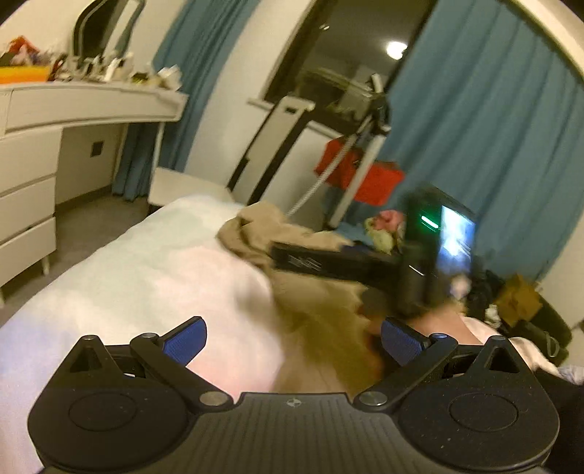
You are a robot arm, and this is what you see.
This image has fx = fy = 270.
hey which is further back, point [398, 153] or the garment steamer stand at [363, 168]
(1) point [398, 153]
(2) the garment steamer stand at [363, 168]
(1) point [398, 153]
hey which is further back, point [507, 234] or point [260, 355]
(1) point [260, 355]
(2) point [507, 234]
(2) point [507, 234]
hey which is further back, point [189, 207] or point [500, 205]
(1) point [500, 205]
(2) point [189, 207]
(1) point [500, 205]
Camera-to-point [248, 117] range?
(1) 0.47 meters
(2) 0.83 meters
(3) 1.47 meters
(3) 1.47 meters
Given 2.9 meters, is point [471, 187] nearer the camera than that?
(1) No
(2) Yes
(2) Yes
What is the direct line distance between point [471, 187] and the garment steamer stand at [363, 168]?
(1) 0.89 meters
(2) 3.15 meters
(3) 0.48 meters
(4) 1.68 meters
(1) 0.89 meters
Estimate the real-world distance between point [398, 153] and point [507, 234].
(1) 1.59 meters
(2) 2.85 meters
(3) 0.89 meters
(4) 5.09 meters
(3) 0.89 meters
